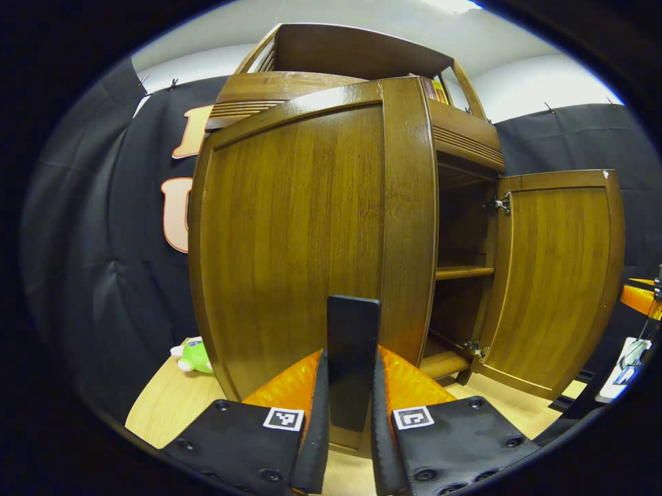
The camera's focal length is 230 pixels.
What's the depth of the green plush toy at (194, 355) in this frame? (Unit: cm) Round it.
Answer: Maybe 46 cm.
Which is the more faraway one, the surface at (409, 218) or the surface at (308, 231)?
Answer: The surface at (308, 231) is deeper.
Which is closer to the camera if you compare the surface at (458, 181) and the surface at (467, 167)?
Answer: The surface at (467, 167) is closer.
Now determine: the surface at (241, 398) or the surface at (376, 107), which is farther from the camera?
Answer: The surface at (241, 398), I'd say.
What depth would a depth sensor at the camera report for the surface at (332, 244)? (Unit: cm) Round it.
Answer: The surface at (332, 244) sits about 16 cm away.
